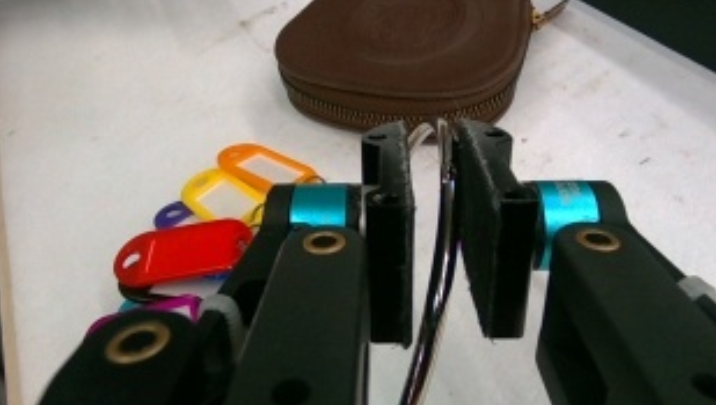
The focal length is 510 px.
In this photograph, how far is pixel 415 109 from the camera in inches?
7.57

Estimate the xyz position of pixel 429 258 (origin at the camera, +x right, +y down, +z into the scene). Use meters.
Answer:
(0.025, 0.019, 0.173)

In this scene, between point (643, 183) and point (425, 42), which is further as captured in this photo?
point (425, 42)

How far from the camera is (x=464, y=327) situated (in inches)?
6.12

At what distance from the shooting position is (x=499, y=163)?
0.093 m

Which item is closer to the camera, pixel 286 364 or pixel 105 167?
pixel 286 364

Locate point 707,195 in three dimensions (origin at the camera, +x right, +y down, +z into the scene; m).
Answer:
(0.120, -0.002, 0.165)

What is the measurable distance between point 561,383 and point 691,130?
0.512 ft

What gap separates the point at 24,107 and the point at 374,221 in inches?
10.86

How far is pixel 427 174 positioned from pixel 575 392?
0.431ft

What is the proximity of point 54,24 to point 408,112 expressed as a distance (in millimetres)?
275

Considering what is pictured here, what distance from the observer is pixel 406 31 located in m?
0.210

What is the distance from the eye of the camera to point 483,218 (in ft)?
0.282

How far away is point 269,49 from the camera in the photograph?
0.270m

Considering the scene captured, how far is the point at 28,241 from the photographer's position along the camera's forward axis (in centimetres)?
21.9

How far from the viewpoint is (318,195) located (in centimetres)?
9.4

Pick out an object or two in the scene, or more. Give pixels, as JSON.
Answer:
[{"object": "large metal key ring", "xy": [434, 262]}]

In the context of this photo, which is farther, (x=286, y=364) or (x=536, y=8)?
(x=536, y=8)
